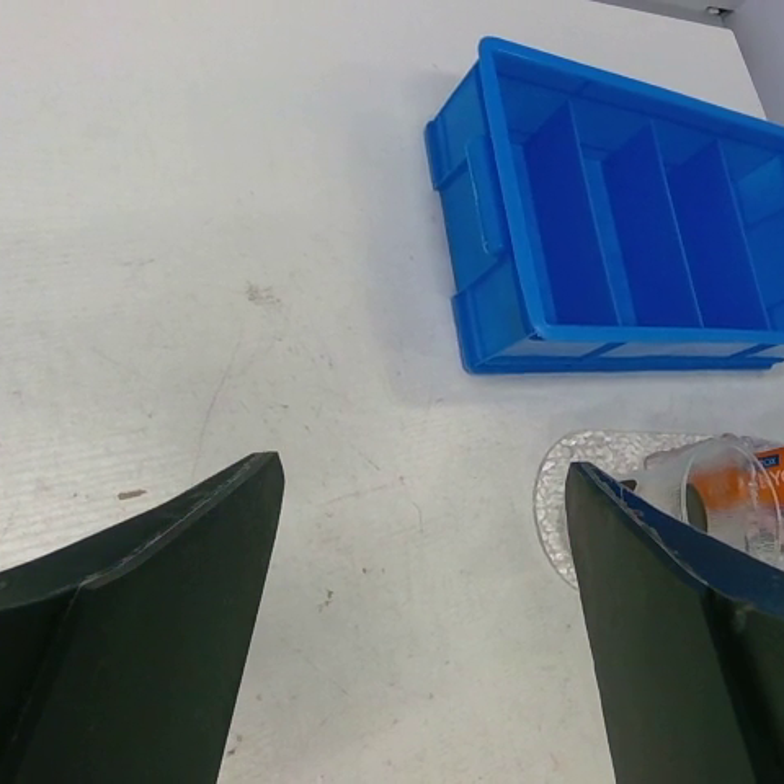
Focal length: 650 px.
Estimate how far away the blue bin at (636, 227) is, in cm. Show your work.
Actual size ≈ 20.7 cm
Opposite edges: (641, 82), (646, 368)
Size in the image = √((646 − 641)² + (368 − 82)²) = 286 px
Distance = focal length × actual size / size in the image = 650 × 20.7 / 286 = 47.0 cm
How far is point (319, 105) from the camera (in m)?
0.422
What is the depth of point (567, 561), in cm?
42.4
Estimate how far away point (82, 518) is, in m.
0.298
